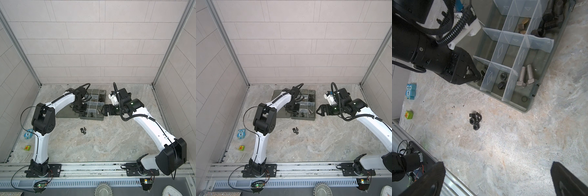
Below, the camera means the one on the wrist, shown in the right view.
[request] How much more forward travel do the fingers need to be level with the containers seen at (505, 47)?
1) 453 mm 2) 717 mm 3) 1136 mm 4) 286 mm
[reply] 4
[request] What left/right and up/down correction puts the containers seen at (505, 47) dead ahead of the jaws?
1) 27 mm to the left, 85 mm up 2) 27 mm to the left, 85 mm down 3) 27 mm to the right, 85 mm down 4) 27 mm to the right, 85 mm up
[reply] 4
